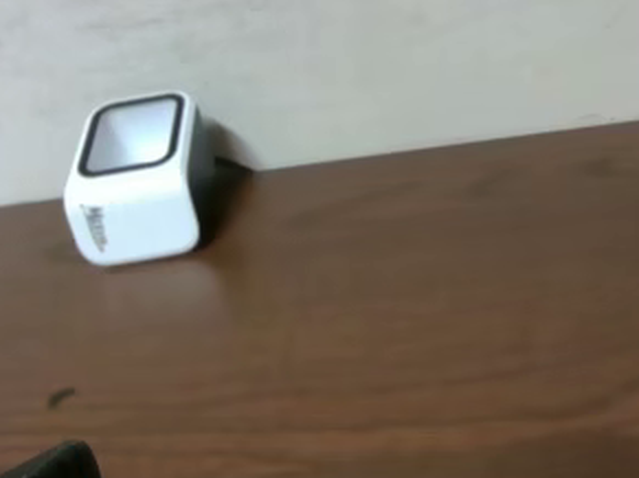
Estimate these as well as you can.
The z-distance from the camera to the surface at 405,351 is 37.9 cm.
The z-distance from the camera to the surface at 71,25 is 60.6 cm.
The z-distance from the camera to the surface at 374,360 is 37.9 cm.
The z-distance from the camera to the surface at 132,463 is 36.3 cm.
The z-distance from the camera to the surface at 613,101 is 55.0 cm.
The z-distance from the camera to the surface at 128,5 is 58.9 cm.
